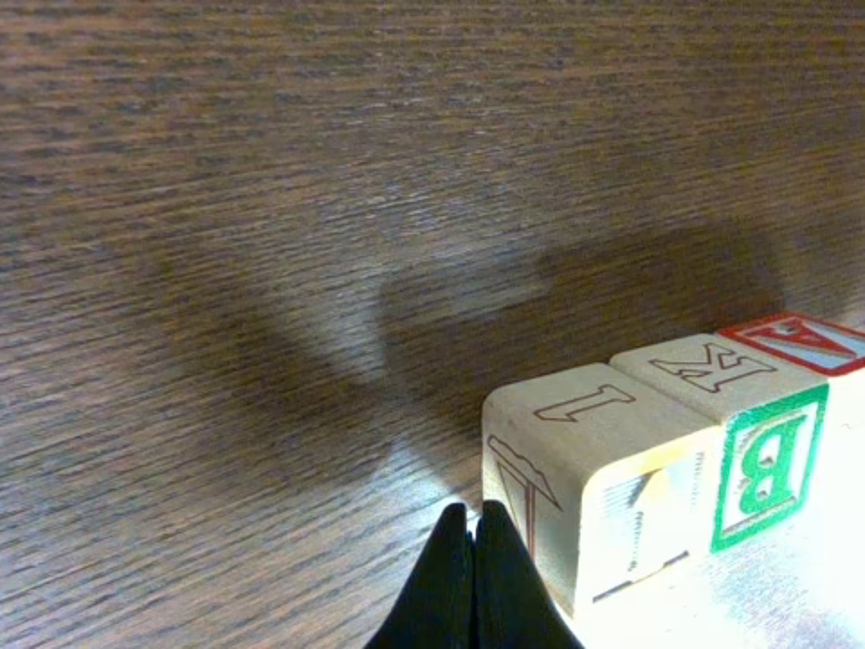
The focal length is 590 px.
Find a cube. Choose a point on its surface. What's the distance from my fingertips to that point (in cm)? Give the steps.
Where the fingertips would meet: pixel (474, 533), depth ~ 9.5 cm
Cube: pixel (599, 451), depth ~ 9.1 cm
Forward = object depth - fingertip depth = 9.1 - 9.5 = -0.4 cm
Right of the fingertips ~ 1.9 cm
Down from the fingertips ~ -1.4 cm
Distance = sqrt(forward**2 + right**2 + down**2) = sqrt((-0.4)**2 + 1.9**2 + (-1.4)**2) = 2.4 cm
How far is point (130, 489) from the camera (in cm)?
8.4
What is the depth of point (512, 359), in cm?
11.1
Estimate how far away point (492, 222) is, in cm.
10.1
